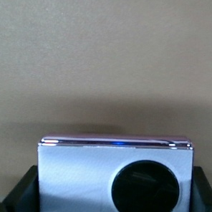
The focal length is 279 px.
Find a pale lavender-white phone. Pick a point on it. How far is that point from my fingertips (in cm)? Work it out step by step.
Where the fingertips would meet: pixel (116, 176), depth: about 16.4 cm
Pale lavender-white phone: pixel (115, 187), depth: about 12.6 cm
Forward = object depth - fingertip depth = 12.6 - 16.4 = -3.8 cm
Right of the fingertips: about 0.2 cm
Down from the fingertips: about -1.0 cm
Total distance = sqrt(forward^2 + right^2 + down^2) = sqrt((-3.8)^2 + 0.2^2 + (-1.0)^2) = 3.9 cm
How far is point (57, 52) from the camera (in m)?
0.171
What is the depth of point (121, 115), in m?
0.176
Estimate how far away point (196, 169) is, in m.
0.145
